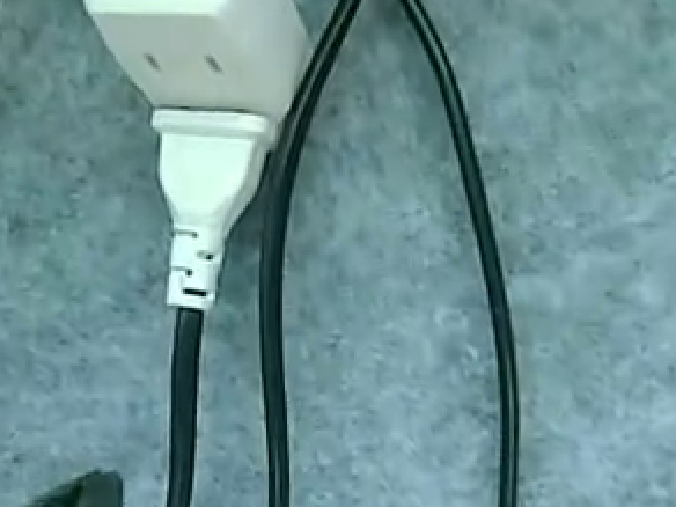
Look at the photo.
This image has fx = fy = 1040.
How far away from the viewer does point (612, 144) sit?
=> 20.2 centimetres
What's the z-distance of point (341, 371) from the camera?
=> 21.5 centimetres
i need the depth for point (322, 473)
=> 21.6 centimetres
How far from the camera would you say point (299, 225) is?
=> 21.7 centimetres
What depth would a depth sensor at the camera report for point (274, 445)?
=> 20.6 centimetres
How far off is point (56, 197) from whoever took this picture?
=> 23.0 centimetres
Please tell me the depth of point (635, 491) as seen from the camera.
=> 20.2 centimetres
